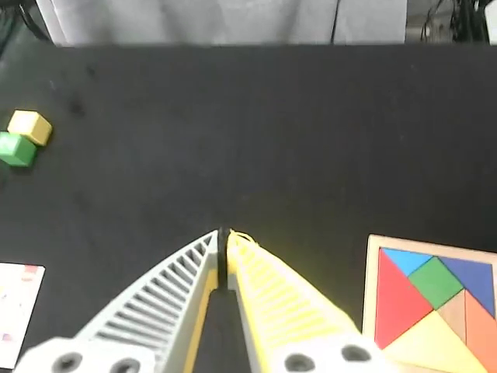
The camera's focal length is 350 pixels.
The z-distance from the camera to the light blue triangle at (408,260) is 34.7 cm.
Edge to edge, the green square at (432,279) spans 3.5 cm.
